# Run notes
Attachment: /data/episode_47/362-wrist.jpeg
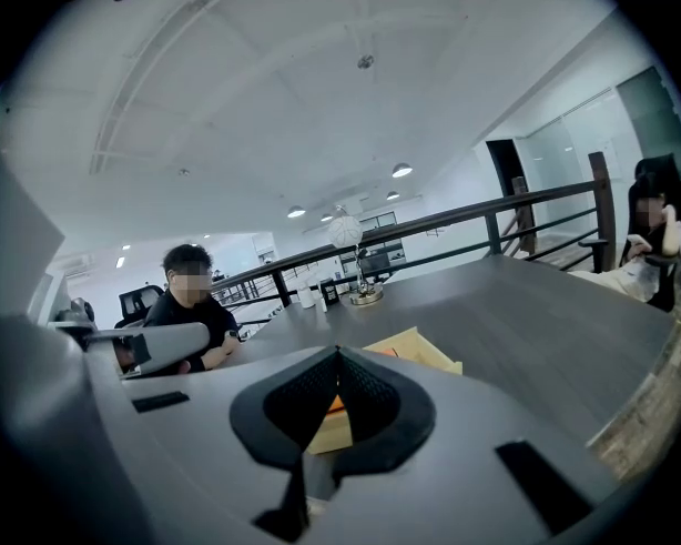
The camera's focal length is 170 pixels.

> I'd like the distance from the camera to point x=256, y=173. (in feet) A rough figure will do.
approximately 11 feet
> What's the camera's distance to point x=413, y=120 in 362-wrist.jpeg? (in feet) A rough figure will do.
approximately 9 feet
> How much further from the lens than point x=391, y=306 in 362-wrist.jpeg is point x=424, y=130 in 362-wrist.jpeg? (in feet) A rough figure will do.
approximately 7 feet
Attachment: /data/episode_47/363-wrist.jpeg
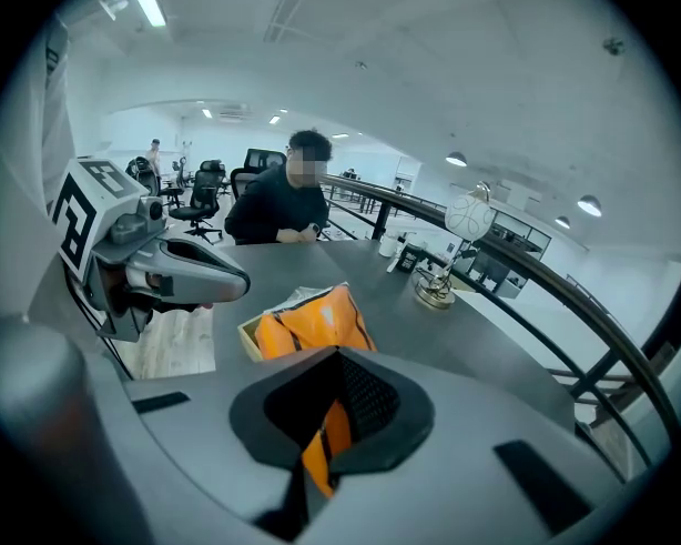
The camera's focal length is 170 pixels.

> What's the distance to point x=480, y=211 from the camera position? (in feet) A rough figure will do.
approximately 1 foot
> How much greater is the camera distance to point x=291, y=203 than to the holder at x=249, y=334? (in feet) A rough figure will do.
approximately 2 feet
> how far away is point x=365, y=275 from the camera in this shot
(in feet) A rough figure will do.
approximately 2 feet
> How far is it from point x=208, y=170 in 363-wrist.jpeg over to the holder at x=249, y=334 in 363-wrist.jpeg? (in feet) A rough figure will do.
approximately 9 feet
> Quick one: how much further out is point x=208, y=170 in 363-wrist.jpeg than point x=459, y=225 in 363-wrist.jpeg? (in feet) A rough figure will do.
approximately 5 feet
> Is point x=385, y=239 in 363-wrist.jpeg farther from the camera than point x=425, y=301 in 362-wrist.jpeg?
yes
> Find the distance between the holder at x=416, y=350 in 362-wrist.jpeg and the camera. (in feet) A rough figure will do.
approximately 1 foot
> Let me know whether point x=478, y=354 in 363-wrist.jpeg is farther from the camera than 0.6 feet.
yes
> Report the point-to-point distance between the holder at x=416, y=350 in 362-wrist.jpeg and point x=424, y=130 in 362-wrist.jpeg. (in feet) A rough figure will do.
approximately 15 feet
